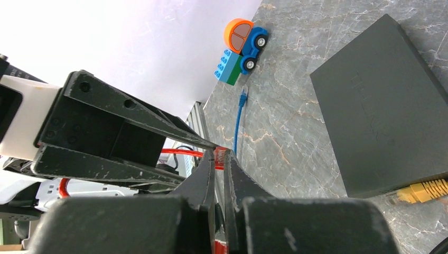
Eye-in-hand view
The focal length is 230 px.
- If we only count the gripper's forward direction, how far is the black box seen at <381, 94> from the fingertips? Measure in inches. Answer in a sentence.
- Moving straight along its axis, the tool tip reaches the level of the black box seen at <381, 94> after 3.0 inches.
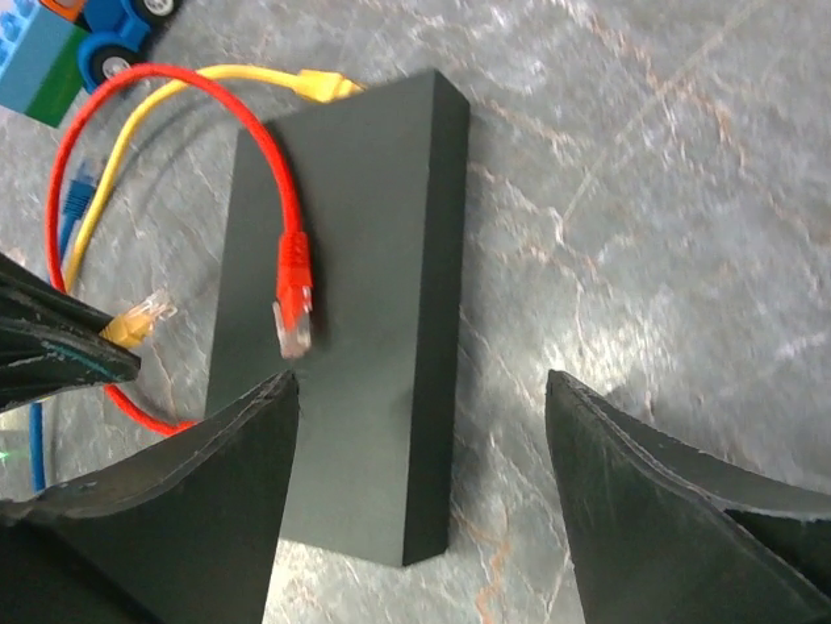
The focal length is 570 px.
- If we only count the gripper's forward direction, how far is the black switch box seen at <376, 145> from the fingertips? Measure in inches. Answer in a sentence.
- Moving straight along its axis, the tool tip reaches the level of the black switch box seen at <376, 145> after 3.5 inches.
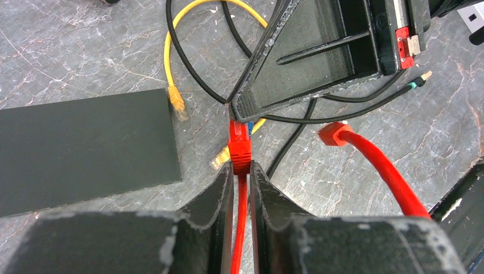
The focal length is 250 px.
- If we only count the gripper's forward direction, how far is the yellow plug seen at <177, 101> from the fingertips? Measure in inches. Answer in a sentence.
- Moving straight along its axis, the tool tip reaches the level of the yellow plug seen at <177, 101> after 4.9 inches.
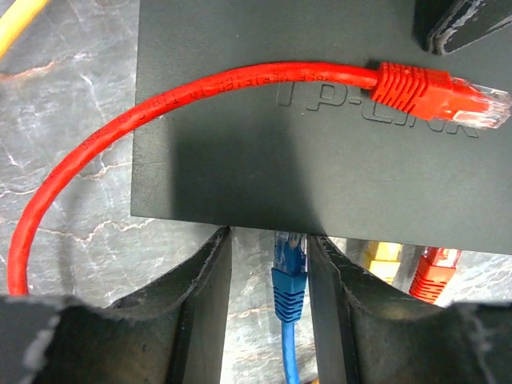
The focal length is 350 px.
- If we only count the gripper's forward direction, how far is the red-booted plug seen at <432, 95> from the fingertips? Measure in inches. Answer in a sentence.
- Moving straight along its axis, the tool tip reaches the level of the red-booted plug seen at <432, 95> after 0.4 inches.
